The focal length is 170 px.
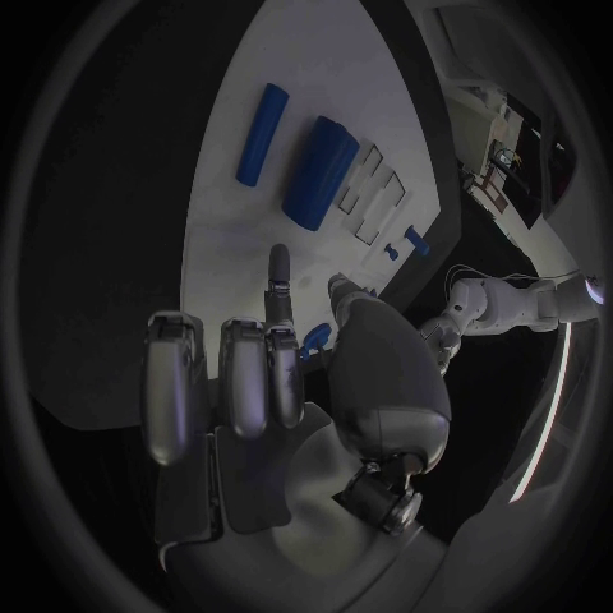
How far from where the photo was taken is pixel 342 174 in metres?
0.100

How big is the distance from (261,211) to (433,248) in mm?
470

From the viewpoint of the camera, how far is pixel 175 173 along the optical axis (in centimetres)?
7.7

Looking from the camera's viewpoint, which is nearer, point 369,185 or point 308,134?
point 308,134

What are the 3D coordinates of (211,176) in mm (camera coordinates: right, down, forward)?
(-58, -66, 89)

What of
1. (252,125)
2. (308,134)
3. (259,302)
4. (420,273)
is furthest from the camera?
(420,273)

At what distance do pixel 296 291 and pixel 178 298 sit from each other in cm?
12.9

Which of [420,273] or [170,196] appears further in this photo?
[420,273]

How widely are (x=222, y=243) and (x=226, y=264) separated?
0.017m

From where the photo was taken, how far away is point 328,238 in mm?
176

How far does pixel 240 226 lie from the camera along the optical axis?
121 millimetres

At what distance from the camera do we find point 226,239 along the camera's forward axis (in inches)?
4.73

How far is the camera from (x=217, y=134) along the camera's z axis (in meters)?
0.075

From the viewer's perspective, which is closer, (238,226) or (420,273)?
(238,226)

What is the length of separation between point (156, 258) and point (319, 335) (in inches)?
10.29

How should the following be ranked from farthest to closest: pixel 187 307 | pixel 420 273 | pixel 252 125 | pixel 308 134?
1. pixel 420 273
2. pixel 187 307
3. pixel 308 134
4. pixel 252 125

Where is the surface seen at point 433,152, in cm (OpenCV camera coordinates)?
(17.9, -16.8, 15.8)

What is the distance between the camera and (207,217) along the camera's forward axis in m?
0.104

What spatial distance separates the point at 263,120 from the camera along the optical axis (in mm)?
73

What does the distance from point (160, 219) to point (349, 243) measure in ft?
0.620

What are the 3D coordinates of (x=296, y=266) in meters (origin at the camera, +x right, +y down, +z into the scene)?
(-0.006, -0.033, 0.176)

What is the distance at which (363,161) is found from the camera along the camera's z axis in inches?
4.93

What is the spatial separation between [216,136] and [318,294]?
18.9 centimetres
